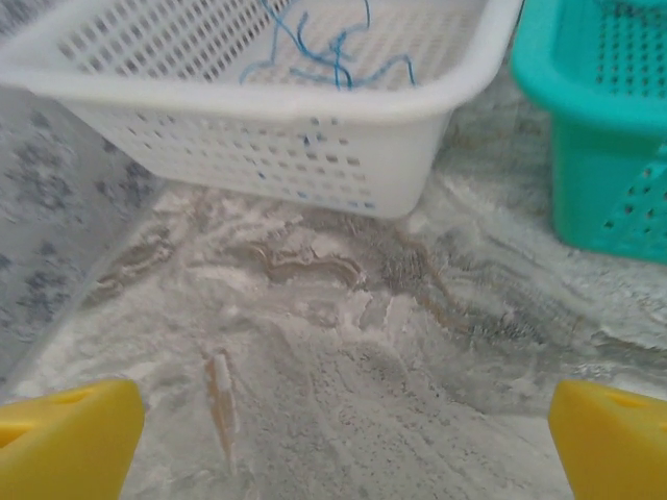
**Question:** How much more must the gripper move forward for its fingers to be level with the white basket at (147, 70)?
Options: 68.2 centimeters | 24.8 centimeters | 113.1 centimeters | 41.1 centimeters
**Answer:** 24.8 centimeters

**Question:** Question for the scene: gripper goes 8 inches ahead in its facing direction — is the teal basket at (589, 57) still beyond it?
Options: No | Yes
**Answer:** Yes

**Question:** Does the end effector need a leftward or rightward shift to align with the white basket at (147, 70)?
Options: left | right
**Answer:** left

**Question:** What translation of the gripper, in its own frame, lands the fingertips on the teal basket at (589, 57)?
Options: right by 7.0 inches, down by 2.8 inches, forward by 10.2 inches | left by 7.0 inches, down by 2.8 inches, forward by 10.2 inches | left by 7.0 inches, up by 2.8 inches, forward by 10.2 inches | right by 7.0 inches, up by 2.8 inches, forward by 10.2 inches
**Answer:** right by 7.0 inches, up by 2.8 inches, forward by 10.2 inches

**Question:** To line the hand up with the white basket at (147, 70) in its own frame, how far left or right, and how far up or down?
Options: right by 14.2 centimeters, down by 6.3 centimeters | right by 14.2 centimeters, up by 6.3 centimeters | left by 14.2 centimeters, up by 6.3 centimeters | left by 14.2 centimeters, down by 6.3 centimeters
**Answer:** left by 14.2 centimeters, up by 6.3 centimeters

